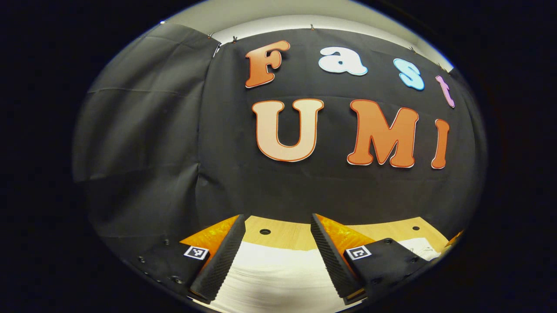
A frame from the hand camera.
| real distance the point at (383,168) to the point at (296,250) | 59 cm |
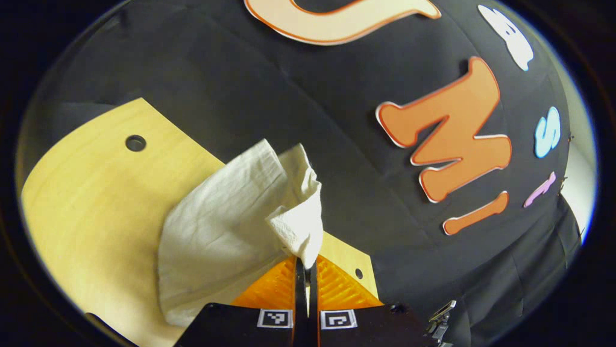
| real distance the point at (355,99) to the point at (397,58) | 12 cm |
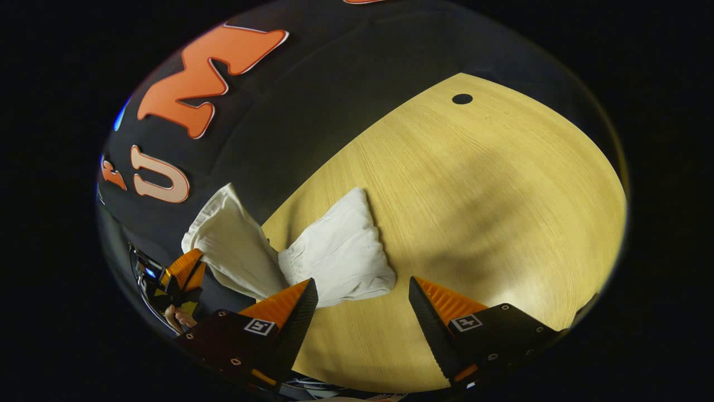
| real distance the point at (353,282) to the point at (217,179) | 51 cm |
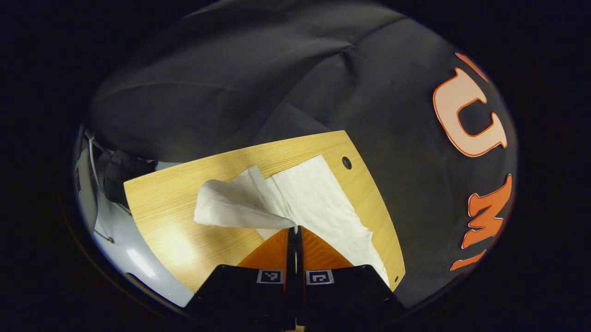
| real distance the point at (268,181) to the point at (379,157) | 45 cm |
